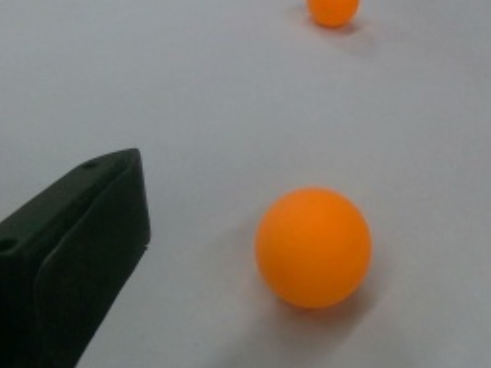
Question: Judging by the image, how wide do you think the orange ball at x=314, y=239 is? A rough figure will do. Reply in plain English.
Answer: Just about 4 centimetres.

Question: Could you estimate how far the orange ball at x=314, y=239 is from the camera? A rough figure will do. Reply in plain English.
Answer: 13 centimetres.

